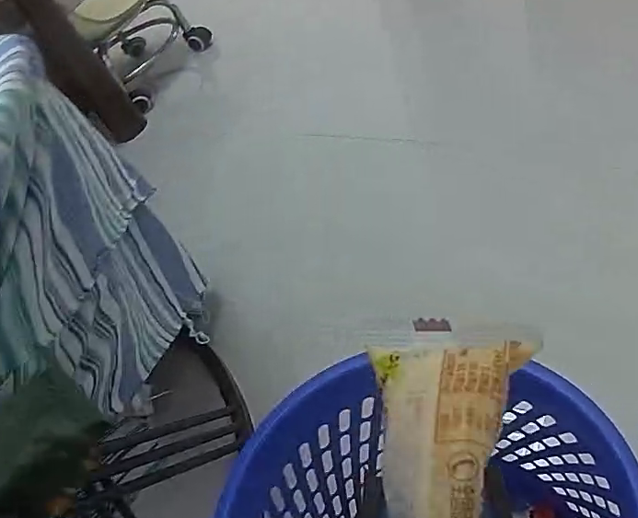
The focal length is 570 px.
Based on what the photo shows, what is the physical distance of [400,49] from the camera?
1006 mm

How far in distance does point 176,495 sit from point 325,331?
0.875 feet

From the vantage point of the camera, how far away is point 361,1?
1.187 meters

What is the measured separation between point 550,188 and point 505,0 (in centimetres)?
55.5

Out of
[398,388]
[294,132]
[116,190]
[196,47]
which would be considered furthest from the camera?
[196,47]

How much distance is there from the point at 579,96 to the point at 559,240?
298 mm

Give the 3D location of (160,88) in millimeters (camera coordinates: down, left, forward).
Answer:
(-398, 372, 1236)

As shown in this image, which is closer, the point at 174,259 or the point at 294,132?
the point at 174,259

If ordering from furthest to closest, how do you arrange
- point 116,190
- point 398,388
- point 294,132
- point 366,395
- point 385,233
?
point 294,132
point 385,233
point 116,190
point 366,395
point 398,388

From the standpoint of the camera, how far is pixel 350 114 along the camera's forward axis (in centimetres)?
92.2

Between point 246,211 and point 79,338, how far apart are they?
493 mm

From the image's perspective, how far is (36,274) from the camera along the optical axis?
0.329 m

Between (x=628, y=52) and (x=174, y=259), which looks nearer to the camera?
(x=174, y=259)

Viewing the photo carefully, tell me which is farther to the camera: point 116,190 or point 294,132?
point 294,132

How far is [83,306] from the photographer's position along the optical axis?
40.0 centimetres

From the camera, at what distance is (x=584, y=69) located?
2.708 ft

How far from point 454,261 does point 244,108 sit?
1.846 feet

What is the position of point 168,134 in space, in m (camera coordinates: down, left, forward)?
(-0.252, 0.302, 1.089)

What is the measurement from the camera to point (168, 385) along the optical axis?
0.694 meters

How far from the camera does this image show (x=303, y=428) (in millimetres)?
351

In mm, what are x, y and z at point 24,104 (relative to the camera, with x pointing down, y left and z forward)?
(-99, 179, 300)

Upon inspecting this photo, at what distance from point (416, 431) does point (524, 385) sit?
0.231 meters

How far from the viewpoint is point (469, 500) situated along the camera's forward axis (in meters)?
0.099
